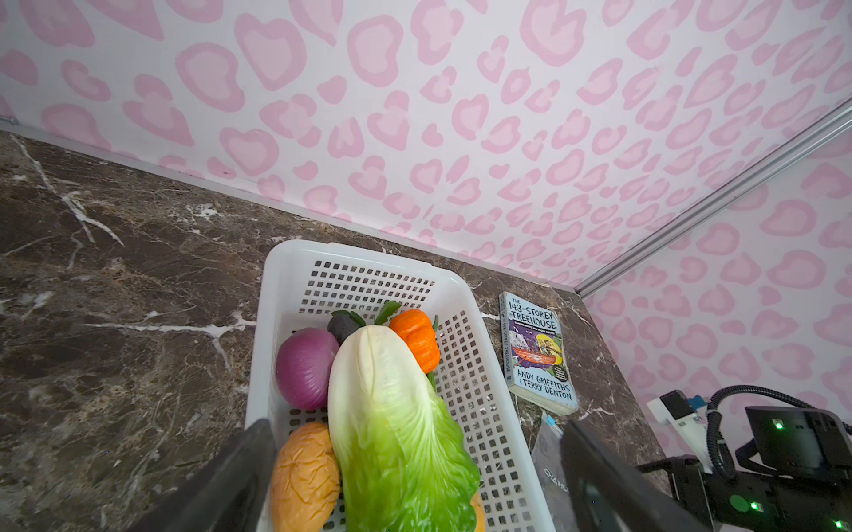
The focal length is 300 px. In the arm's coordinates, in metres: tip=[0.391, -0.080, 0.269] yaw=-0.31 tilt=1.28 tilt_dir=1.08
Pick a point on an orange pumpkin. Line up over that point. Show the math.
Orange pumpkin: at (412, 324)
Spot straight below the gripper: (257, 527)
Gap right in the image ≈ 0.106 m
Gap up in the image ≈ 0.178 m
Image right, in the arm's axes = (cos(yaw), sin(yaw)) = (cos(-0.31), sin(-0.31)) = (0.952, -0.305)
Image up, in the arm's axes = (-sin(yaw), cos(yaw)) = (0.305, 0.952)
Move = gap right * image right + gap up * image up = 0.106 * (0.952, -0.305) + 0.178 * (0.305, 0.952) = (0.155, 0.137) m
Target = tip + move = (0.391, -0.080) + (0.155, 0.137) = (0.546, 0.057) m
Distance to move = sqrt(0.155^2 + 0.137^2) = 0.207 m
Lined up before moving (within 0.02 m)? 0.207 >= 0.02, so no
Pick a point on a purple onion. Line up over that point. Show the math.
Purple onion: at (309, 350)
Spot straight below the gripper: (257, 527)
Gap right in the image ≈ -0.006 m (measured in the arm's xy plane; from this camera angle, the point appears right of the landing spot)
Gap up in the image ≈ 0.120 m
Image right, in the arm's axes = (cos(yaw), sin(yaw)) = (cos(-0.31), sin(-0.31)) = (0.952, -0.305)
Image up, in the arm's axes = (-sin(yaw), cos(yaw)) = (0.305, 0.952)
Move = gap right * image right + gap up * image up = -0.006 * (0.952, -0.305) + 0.120 * (0.305, 0.952) = (0.031, 0.116) m
Target = tip + move = (0.391, -0.080) + (0.031, 0.116) = (0.422, 0.036) m
Distance to move = sqrt(0.031^2 + 0.116^2) = 0.120 m
Lined up before moving (within 0.02 m)? 0.120 >= 0.02, so no
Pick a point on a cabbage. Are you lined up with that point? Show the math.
Cabbage: at (409, 470)
Spot straight below the gripper: (257, 527)
Gap right in the image ≈ 0.085 m
Gap up in the image ≈ 0.027 m
Image right, in the arm's axes = (cos(yaw), sin(yaw)) = (cos(-0.31), sin(-0.31)) = (0.952, -0.305)
Image up, in the arm's axes = (-sin(yaw), cos(yaw)) = (0.305, 0.952)
Move = gap right * image right + gap up * image up = 0.085 * (0.952, -0.305) + 0.027 * (0.305, 0.952) = (0.089, 0.000) m
Target = tip + move = (0.391, -0.080) + (0.089, 0.000) = (0.480, -0.080) m
Distance to move = sqrt(0.089^2 + 0.000^2) = 0.089 m
Lined up (within 0.02 m)? 0.089 >= 0.02, so no
